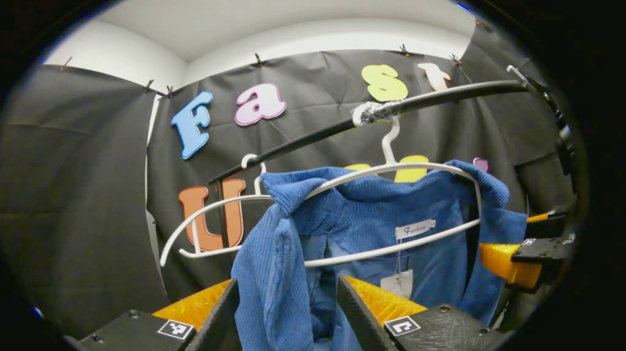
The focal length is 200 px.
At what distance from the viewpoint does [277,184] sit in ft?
0.614

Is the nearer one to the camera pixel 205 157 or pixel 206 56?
pixel 205 157

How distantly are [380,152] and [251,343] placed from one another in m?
0.624

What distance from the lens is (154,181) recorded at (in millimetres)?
668

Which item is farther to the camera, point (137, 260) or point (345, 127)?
point (137, 260)

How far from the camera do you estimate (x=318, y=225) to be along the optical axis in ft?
0.642

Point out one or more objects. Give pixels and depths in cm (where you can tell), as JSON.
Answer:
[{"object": "paper tag", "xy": [398, 282], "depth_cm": 19.2}, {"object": "dark rail", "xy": [448, 94]}, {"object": "white hanger", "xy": [387, 167]}, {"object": "blue shirt", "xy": [277, 302], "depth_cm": 13.0}]

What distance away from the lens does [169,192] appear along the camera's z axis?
66.6 cm

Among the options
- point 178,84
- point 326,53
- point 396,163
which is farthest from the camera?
point 178,84

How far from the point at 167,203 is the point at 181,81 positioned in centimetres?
145.2

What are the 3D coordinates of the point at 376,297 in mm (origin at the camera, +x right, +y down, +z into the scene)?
(43, 83, 94)

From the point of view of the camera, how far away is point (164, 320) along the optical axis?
0.045 meters

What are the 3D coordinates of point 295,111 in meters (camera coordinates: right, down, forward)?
(-0.059, -0.273, 0.702)

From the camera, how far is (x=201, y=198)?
66.2cm

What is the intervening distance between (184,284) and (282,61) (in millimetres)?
1241

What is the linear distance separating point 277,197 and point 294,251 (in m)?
0.057

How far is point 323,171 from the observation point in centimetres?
20.9

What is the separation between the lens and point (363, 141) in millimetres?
626
